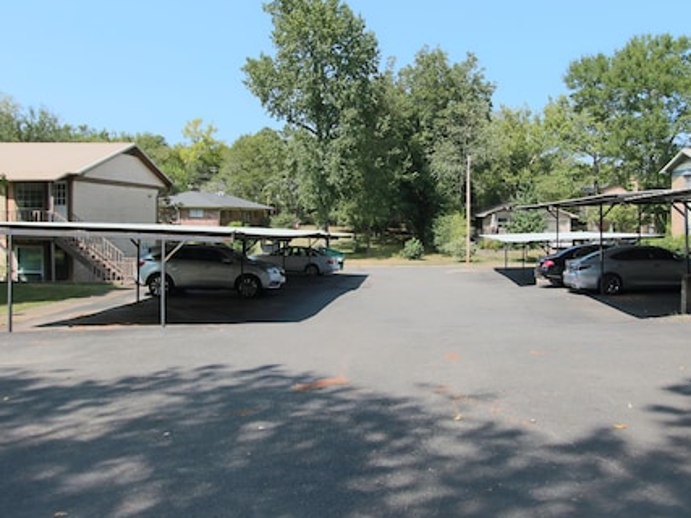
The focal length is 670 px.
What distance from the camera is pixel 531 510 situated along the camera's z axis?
4134 mm

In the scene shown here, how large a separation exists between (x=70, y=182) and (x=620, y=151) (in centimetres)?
3711

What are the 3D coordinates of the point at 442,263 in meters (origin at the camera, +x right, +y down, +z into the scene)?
(6.49, 0.26, 44.38)

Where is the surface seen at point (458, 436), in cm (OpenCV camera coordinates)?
(98, 152, 576)

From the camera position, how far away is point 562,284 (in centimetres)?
2393

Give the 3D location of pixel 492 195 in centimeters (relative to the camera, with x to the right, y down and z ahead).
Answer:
(1265, -550, 5671)

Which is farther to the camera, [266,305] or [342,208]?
[342,208]

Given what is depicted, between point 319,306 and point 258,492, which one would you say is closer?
point 258,492

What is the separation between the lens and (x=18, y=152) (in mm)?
36071

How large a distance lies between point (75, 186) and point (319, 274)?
12.3 m

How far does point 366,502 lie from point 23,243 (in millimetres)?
32508

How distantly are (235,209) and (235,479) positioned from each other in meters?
61.0

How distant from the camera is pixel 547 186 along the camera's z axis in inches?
1912

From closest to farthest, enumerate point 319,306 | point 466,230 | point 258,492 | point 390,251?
point 258,492
point 319,306
point 466,230
point 390,251

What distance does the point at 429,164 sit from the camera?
176 feet

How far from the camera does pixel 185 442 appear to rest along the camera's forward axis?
19.2ft

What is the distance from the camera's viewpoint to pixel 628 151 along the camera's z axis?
159ft

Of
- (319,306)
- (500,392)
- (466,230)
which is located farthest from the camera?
(466,230)

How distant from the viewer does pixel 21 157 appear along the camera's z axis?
3522 centimetres

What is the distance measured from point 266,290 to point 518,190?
34199 millimetres

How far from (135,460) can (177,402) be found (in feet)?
6.66

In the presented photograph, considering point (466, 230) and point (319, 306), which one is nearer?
point (319, 306)

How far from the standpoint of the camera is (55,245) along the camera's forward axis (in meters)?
32.5
